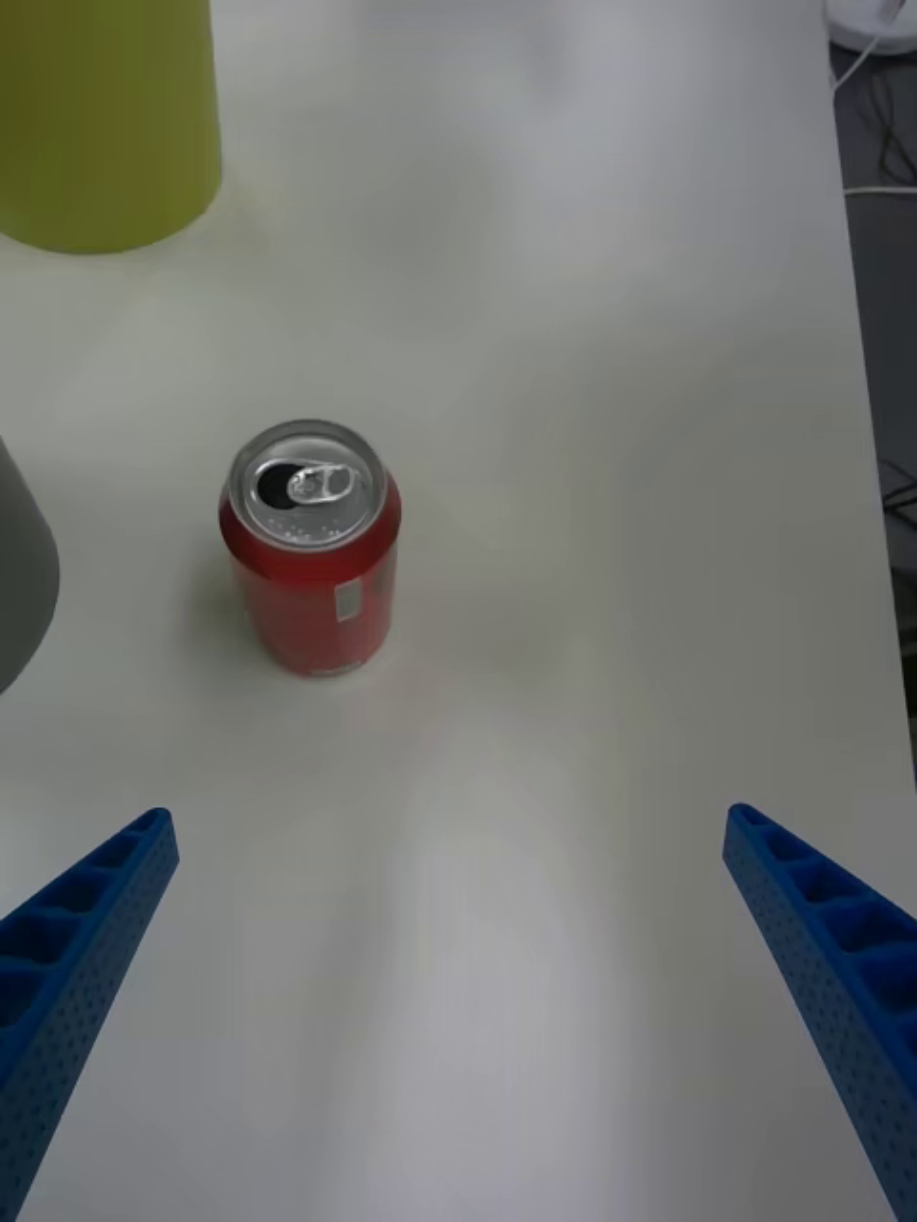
**Question:** Jaw opening for the can at column 310, row 537?
a. 3.5in
b. 2.3in
**Answer:** b. 2.3in

**Question:** What's the distance to the can at column 310, row 537 from the camera position?
a. 10.1in
b. 2.1in
c. 3.6in
d. 6.0in
**Answer:** a. 10.1in

